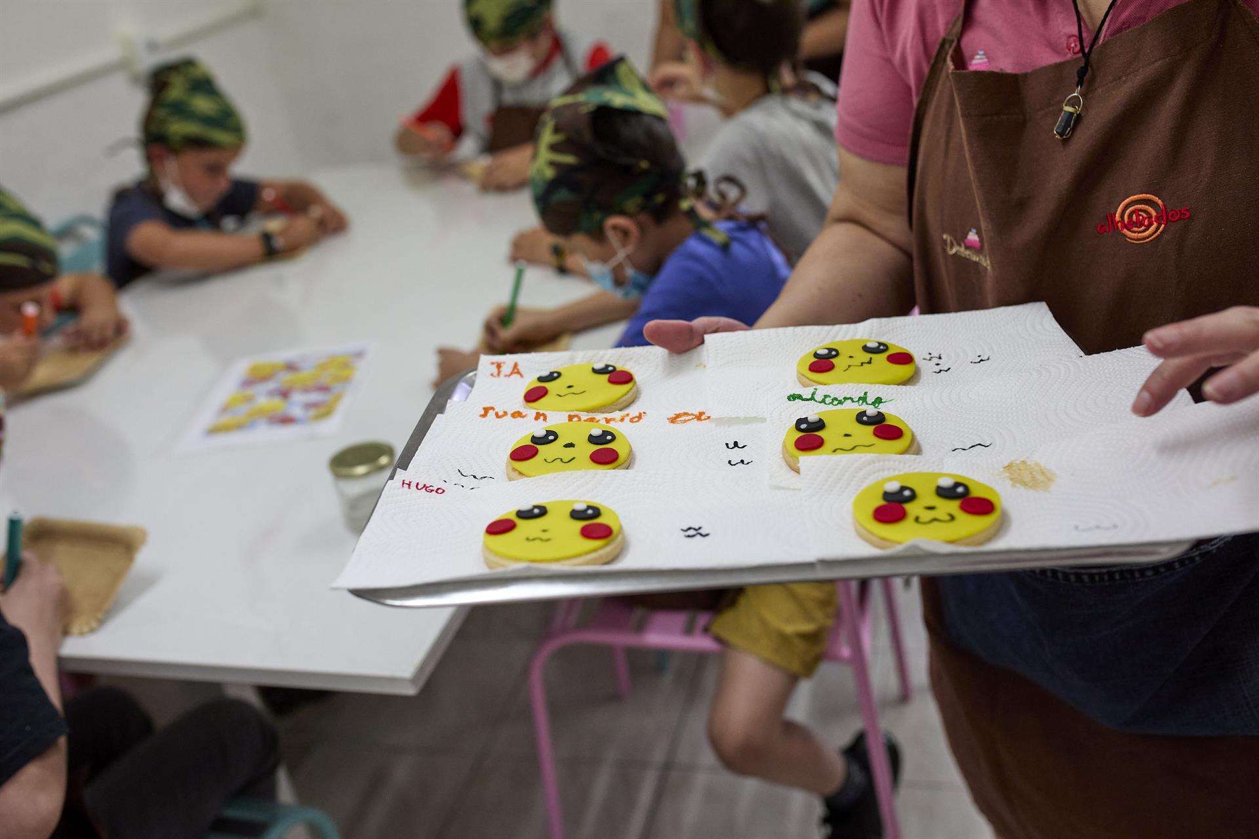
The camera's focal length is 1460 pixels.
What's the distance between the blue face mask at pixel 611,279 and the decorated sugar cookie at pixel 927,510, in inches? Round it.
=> 33
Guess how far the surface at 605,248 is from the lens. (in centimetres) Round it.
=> 154
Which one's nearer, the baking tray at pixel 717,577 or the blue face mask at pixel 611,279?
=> baking tray
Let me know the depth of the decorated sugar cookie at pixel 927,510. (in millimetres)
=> 762
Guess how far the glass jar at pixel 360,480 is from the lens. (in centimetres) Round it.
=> 131
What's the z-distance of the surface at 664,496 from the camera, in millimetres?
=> 827
